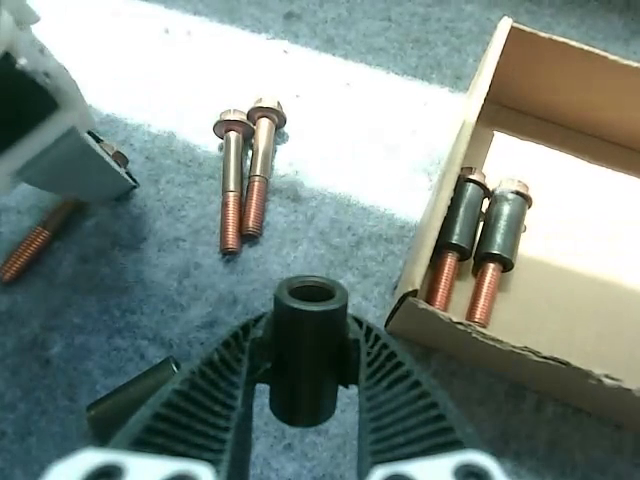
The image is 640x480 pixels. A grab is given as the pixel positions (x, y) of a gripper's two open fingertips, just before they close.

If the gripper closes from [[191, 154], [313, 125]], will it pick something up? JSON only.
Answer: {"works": true}

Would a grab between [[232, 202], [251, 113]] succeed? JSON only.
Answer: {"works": false, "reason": "too_narrow"}

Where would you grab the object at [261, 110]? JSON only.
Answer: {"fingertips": [[193, 162], [302, 165]]}

